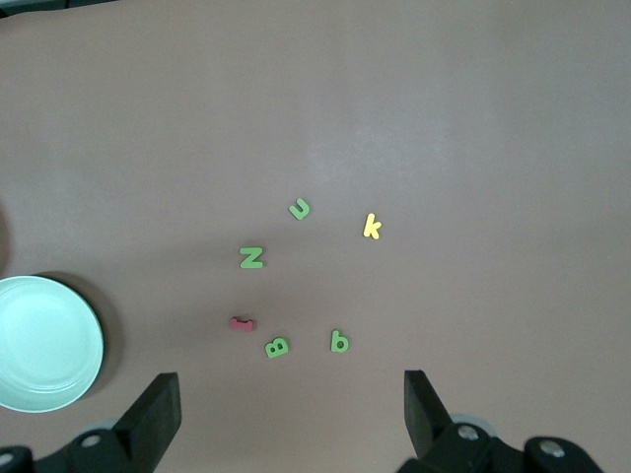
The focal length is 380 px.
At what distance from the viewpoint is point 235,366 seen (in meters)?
0.56

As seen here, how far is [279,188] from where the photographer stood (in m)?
0.54

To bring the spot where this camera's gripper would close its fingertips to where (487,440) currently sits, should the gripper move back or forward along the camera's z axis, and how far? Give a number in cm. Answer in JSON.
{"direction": "back", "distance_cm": 6.4}

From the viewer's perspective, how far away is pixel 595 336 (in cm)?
56.5

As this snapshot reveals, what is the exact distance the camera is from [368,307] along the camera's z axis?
557mm

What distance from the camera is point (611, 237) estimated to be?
21.57 inches

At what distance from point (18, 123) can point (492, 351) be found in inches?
29.58

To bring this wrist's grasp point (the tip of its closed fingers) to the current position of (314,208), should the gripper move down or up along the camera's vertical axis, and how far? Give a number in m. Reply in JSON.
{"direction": "up", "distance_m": 0.102}

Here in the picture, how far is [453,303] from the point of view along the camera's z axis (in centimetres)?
55.7

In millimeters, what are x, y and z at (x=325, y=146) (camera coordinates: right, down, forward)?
(11, -127, 530)

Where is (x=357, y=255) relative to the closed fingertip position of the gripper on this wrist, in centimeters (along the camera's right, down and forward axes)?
(6.7, -3.4, 38.4)

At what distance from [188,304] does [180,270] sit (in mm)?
50

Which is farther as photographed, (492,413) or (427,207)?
(492,413)

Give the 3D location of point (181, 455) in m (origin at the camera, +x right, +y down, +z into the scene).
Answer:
(-0.209, 0.334, 0.580)

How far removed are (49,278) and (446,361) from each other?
1.944 feet

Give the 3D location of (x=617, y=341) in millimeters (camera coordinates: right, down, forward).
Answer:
(449, 155, 566)

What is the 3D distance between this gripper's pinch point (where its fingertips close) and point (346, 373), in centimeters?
43.1

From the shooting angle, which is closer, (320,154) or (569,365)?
(320,154)

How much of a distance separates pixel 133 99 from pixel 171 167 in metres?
0.10

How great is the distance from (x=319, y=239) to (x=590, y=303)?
1.348 ft

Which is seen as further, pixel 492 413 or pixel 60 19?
pixel 492 413

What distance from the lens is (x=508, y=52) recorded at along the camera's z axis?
0.52 meters

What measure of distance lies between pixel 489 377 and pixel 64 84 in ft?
2.43

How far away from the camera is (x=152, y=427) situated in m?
0.12

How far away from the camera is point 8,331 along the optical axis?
1.801ft
